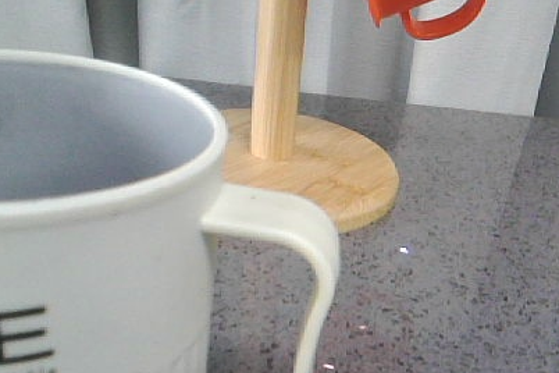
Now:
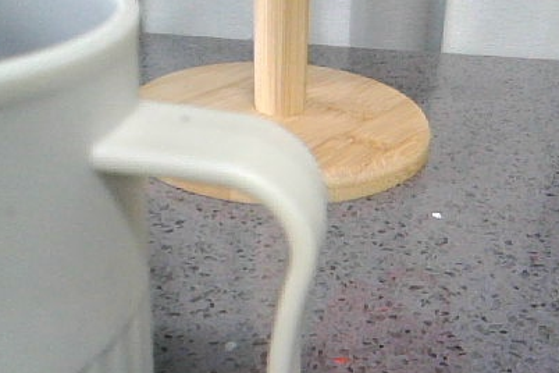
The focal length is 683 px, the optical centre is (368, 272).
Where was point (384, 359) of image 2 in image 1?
[363, 366]
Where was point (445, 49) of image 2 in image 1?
[410, 100]
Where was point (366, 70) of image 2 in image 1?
[342, 117]
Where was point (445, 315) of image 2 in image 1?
[410, 332]
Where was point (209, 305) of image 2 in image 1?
[222, 320]
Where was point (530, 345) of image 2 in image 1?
[476, 358]
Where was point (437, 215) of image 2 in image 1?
[404, 250]
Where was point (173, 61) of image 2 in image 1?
hidden
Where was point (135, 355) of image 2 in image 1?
[204, 353]
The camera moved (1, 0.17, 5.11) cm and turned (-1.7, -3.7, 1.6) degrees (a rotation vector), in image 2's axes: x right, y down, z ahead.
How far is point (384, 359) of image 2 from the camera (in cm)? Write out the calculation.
In image 1: (363, 366)
Lens distortion: small
Corrected for the turn = (363, 366) rotated by (1.7, 3.7, -1.6) degrees = (409, 345)
Shift in x = 409 - 384 = 25 px
Pixels from centre = 409 - 368 = 41 px
Depth = (focal length * move right - pixels from centre * move ahead) / shift = (683 * 1 - 41 * 5.11) / 25 = (683 - 209.51) / 25 = 473.49 / 25 = 18.9 cm
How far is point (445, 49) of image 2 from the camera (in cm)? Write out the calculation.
In image 1: (410, 100)
Lens distortion: small
Corrected for the turn = (410, 100) rotated by (1.7, 3.7, -1.6) degrees = (450, 75)
Shift in y = 75 - 49 = 26 px
Pixels from centre = 75 - 272 = -197 px
Depth = (focal length * move down - pixels from centre * move ahead) / shift = (683 * 0.17 - (-197) * 5.11) / 26 = (116.11 - (-1006.67)) / 26 = 1122.78 / 26 = 43.2 cm
